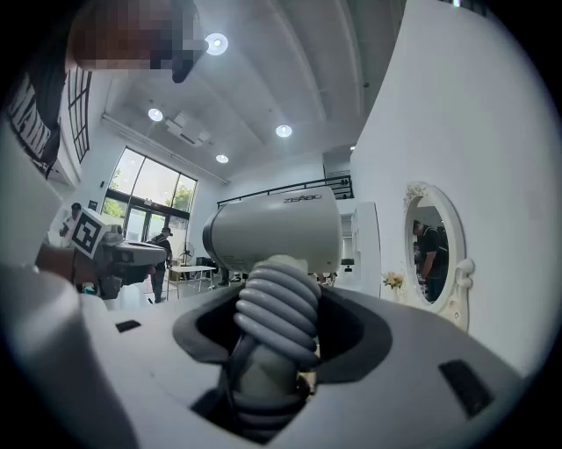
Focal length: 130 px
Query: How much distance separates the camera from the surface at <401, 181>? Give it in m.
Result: 0.732 m
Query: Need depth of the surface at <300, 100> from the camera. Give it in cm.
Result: 324.4 cm
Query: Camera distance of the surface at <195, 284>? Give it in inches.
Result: 137.1 in
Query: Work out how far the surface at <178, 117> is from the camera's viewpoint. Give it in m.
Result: 2.863 m
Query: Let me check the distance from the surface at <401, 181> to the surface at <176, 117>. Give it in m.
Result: 5.559 m
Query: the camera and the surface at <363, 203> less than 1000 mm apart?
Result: no
